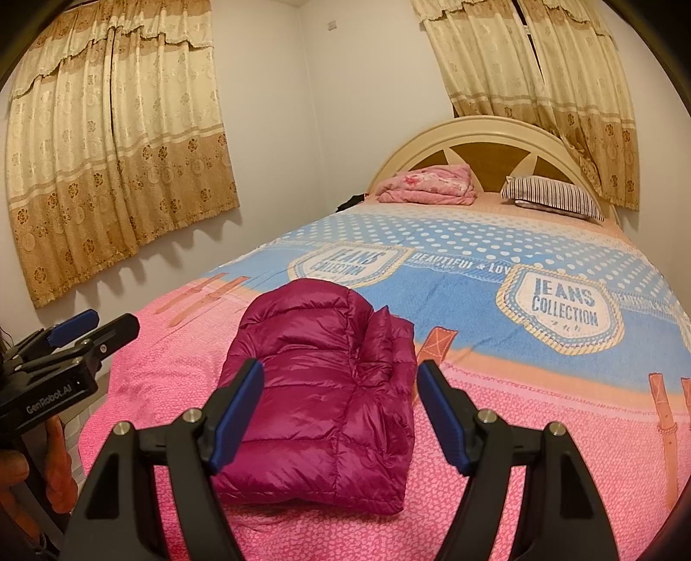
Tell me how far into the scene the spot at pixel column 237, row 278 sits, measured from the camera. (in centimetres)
74.6 centimetres.

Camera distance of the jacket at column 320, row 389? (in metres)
0.243 metres.

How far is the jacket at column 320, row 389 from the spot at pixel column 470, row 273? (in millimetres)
490 millimetres.

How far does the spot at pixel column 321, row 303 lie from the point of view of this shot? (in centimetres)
34.6 centimetres.

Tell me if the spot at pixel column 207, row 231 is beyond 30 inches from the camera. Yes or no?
Yes.

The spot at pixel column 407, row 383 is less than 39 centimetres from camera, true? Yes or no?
Yes.

